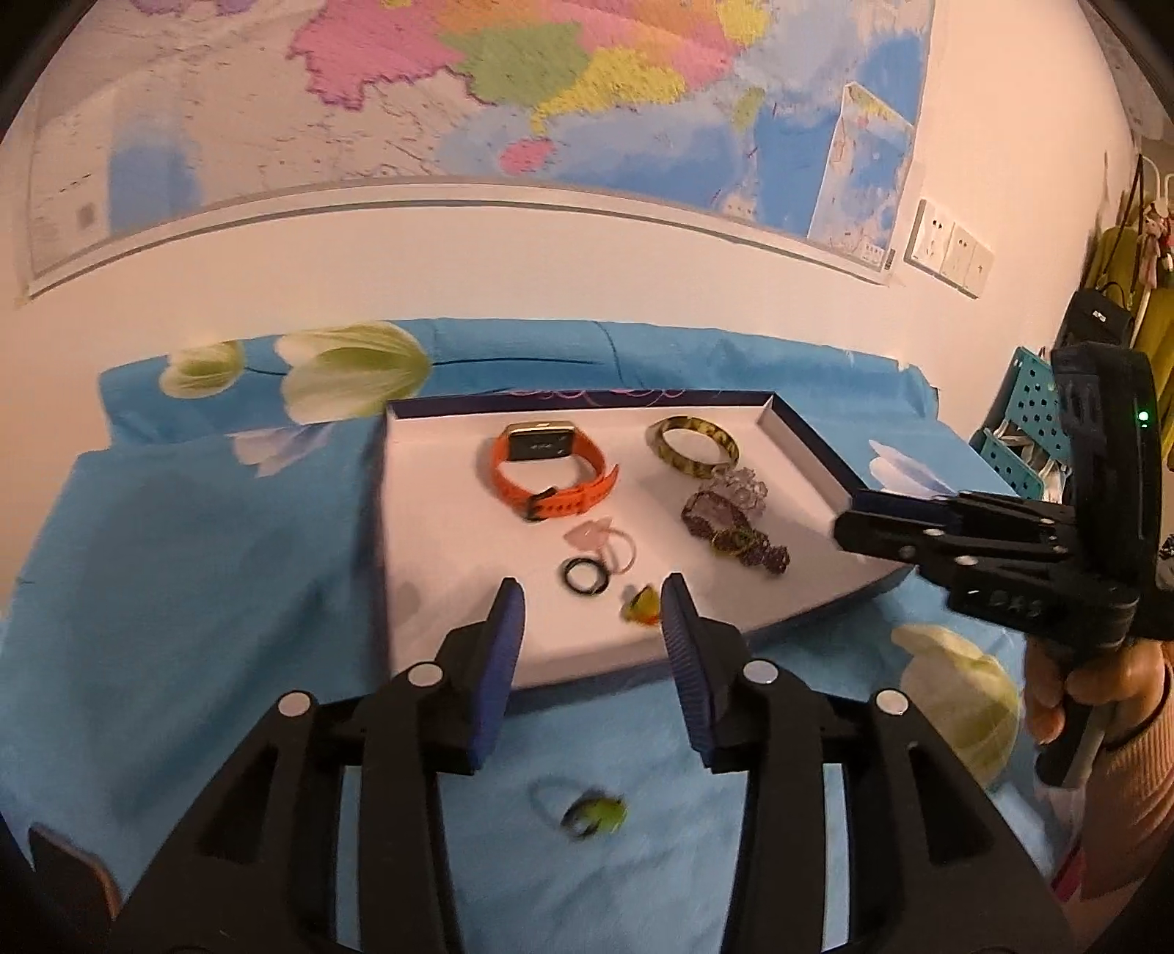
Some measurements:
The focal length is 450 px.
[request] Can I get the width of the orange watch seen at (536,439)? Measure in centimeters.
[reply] Somewhere near 6.8 cm.
